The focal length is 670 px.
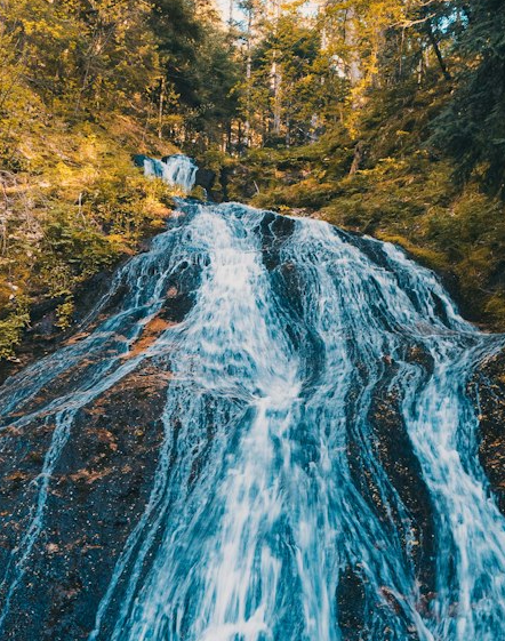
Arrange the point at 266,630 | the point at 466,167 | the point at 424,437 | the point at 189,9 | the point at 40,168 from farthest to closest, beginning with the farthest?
the point at 189,9, the point at 40,168, the point at 466,167, the point at 424,437, the point at 266,630

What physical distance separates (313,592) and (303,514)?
828mm

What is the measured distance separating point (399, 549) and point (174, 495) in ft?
7.40

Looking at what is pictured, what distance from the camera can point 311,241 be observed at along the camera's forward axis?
1290 cm

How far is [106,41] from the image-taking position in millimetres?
17976

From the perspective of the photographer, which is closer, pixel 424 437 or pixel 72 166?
pixel 424 437

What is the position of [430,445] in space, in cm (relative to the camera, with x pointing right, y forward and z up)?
(191, 727, -129)

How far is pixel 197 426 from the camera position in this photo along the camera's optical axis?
7.76 metres

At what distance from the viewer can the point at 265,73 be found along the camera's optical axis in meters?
27.9

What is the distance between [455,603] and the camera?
5.77 metres

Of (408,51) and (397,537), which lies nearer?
(397,537)

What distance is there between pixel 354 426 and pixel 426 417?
815mm

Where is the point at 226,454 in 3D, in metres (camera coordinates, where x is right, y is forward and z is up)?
(-0.26, 7.46, -1.40)

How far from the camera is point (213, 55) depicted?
24.3 meters

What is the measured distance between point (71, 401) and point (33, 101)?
9216mm

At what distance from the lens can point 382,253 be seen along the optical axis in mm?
12507

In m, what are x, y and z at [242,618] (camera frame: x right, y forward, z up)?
(-0.07, 5.94, -2.47)

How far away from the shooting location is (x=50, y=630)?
5938 millimetres

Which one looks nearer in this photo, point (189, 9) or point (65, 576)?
point (65, 576)

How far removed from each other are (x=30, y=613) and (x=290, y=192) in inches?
589

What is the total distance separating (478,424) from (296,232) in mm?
6767

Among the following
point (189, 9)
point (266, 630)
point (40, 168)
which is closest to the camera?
point (266, 630)

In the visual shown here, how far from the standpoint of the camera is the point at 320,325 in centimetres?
1053
